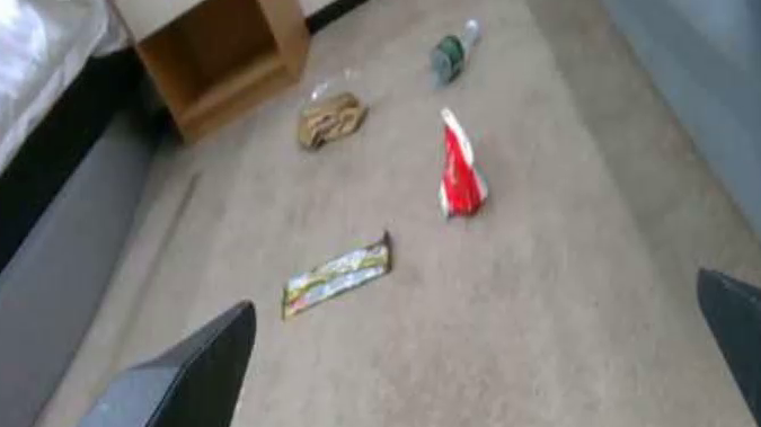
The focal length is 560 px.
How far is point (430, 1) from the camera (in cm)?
163.8
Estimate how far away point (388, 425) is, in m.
0.693
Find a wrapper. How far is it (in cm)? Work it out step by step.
Position in the image: (338, 275)
Edges: (282, 304), (390, 251)
Apparent span = sqrt((390 - 282)^2 + (304 - 251)^2) = 120 px
Actual span: about 20.2 cm
Distance from the camera = focal length * actual span / apparent span = 560 * 20.2 / 120 = 94.3 cm
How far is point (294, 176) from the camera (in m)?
1.278
